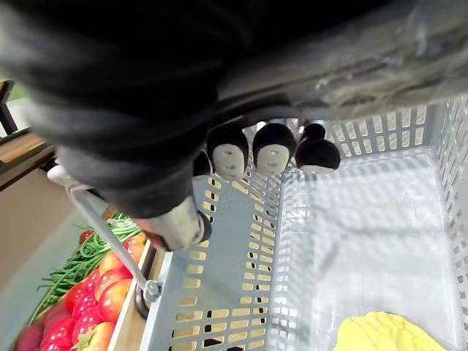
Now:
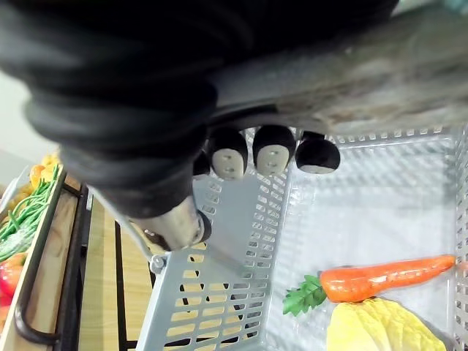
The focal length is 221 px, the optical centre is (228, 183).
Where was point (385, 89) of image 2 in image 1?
moved
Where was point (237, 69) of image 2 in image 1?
on the gripper
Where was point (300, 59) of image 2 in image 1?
on the gripper
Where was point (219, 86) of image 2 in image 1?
on the gripper
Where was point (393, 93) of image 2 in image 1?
moved
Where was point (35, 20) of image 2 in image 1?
on the gripper
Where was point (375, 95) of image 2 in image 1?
moved
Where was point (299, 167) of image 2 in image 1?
on the gripper
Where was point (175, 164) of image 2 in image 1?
on the gripper
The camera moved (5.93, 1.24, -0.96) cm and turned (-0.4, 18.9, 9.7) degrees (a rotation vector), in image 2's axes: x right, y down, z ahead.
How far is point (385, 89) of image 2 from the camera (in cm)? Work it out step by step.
In image 1: it moved, so can't triangulate
Depth by eye ~ 6.6 cm
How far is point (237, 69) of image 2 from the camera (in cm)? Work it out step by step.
In image 1: it moves with the camera, so can't triangulate
Depth by eye ~ 6.4 cm
